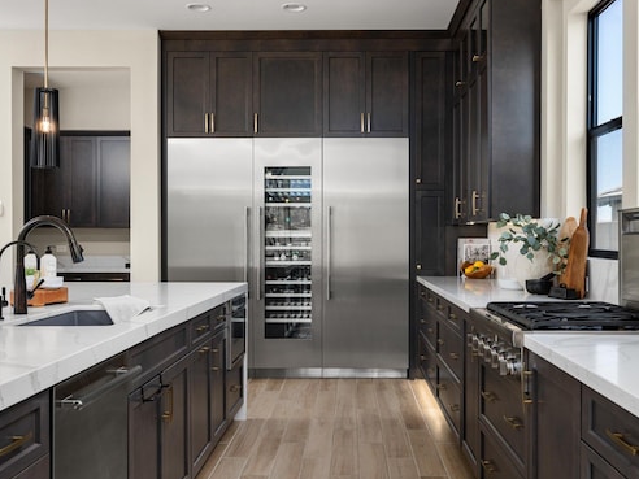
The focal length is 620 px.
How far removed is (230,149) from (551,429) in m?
4.09

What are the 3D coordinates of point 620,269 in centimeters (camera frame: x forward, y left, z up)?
(246, -122, -12)

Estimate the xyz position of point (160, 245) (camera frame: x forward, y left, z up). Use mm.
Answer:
(5405, 1377, -57)

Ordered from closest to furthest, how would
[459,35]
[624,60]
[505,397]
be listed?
[505,397], [624,60], [459,35]

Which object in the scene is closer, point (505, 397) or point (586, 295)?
point (505, 397)

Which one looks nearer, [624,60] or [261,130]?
[624,60]

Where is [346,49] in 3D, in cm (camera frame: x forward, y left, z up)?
(535, -23, 164)

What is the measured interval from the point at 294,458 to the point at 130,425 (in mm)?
1554

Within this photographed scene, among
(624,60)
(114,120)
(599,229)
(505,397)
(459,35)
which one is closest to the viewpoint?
(505,397)

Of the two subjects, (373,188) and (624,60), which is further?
(373,188)

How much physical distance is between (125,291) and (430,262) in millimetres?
2766

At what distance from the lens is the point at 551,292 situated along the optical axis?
3249mm

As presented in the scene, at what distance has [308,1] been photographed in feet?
15.3

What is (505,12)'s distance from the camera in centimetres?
371

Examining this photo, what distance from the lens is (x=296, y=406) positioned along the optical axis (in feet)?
14.6

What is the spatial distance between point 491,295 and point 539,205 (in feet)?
2.39

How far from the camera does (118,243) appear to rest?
706cm

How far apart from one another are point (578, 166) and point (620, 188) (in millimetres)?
435

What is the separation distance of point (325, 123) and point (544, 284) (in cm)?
266

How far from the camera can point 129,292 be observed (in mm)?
3394

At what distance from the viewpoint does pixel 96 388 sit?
171 centimetres

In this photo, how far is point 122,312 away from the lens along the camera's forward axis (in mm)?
2289

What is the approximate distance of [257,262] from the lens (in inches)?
210
